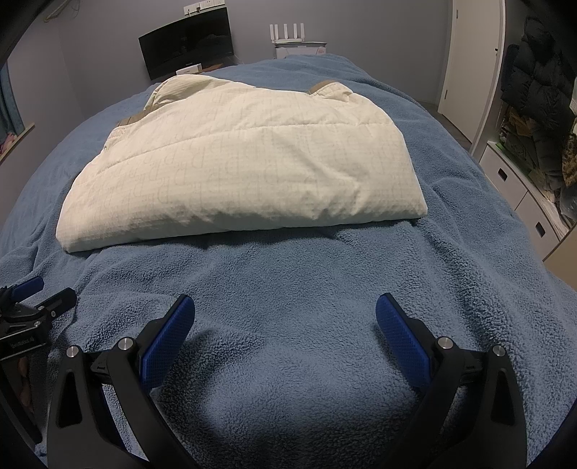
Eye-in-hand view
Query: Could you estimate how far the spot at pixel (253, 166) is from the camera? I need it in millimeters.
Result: 221 mm
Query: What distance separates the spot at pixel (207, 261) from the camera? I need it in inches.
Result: 8.4 in
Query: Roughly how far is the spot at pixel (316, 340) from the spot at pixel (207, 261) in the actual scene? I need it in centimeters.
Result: 12.9 cm
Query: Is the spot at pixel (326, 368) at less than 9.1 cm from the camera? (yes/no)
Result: No
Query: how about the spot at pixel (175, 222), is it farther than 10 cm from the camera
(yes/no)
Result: Yes
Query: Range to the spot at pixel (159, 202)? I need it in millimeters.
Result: 205 mm
